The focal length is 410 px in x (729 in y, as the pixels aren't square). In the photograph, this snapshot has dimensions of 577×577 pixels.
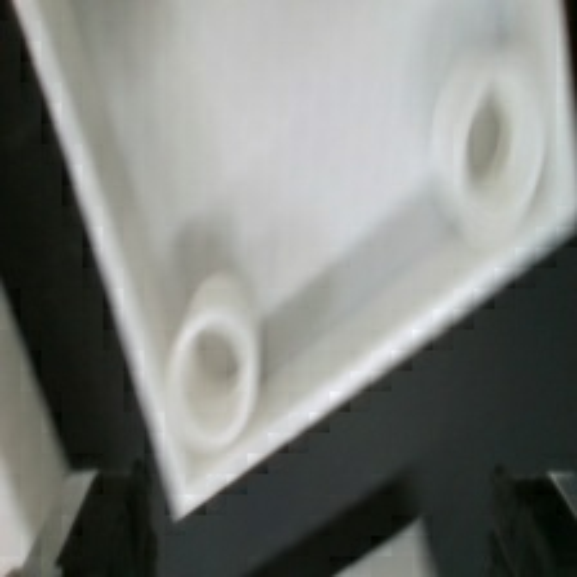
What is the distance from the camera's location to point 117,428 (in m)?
0.19

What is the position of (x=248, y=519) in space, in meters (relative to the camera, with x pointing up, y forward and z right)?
(-0.066, 0.202, -0.022)

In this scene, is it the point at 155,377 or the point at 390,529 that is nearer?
the point at 155,377

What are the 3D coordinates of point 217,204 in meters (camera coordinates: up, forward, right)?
(0.019, 0.174, -0.032)

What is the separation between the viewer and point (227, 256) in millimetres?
177

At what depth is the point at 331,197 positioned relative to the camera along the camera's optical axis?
0.17 meters

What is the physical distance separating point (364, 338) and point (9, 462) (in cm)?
14.7

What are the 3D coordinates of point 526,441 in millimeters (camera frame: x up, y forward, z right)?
(-44, 200, 115)

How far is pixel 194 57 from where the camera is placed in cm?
16.3

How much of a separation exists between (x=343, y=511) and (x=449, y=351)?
0.221 feet

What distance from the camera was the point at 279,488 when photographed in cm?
20.0

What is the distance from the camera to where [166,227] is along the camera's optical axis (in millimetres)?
174

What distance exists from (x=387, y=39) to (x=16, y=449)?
0.18 m

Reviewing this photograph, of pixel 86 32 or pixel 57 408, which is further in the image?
pixel 57 408

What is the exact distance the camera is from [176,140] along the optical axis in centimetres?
16.8

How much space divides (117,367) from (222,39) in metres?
0.10

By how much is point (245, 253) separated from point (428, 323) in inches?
3.07

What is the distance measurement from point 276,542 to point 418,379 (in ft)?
0.27

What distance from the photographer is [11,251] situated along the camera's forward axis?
0.574 ft

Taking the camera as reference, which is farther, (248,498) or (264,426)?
(248,498)

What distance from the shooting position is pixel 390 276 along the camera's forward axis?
0.596 ft
